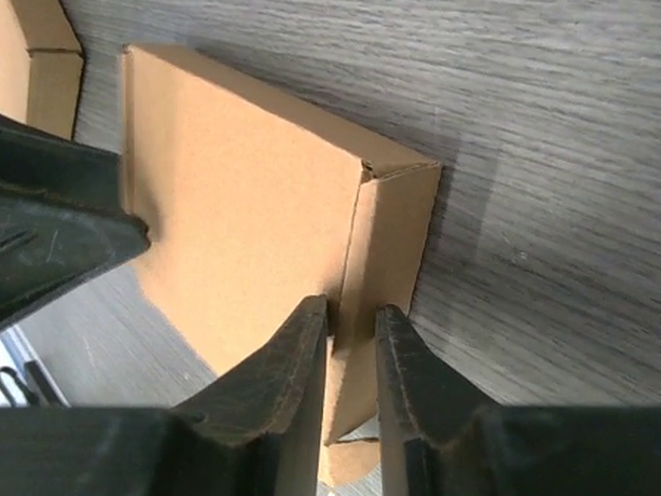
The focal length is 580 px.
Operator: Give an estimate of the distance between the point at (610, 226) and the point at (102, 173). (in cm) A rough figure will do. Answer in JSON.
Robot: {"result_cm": 20}
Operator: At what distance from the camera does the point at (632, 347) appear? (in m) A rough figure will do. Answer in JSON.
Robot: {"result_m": 0.11}
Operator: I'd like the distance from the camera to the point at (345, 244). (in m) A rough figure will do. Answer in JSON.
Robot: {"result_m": 0.14}
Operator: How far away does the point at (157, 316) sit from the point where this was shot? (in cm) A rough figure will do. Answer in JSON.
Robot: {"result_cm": 31}
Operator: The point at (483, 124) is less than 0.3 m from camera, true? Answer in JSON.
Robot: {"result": true}
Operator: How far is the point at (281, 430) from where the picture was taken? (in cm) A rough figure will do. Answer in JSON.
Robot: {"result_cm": 7}
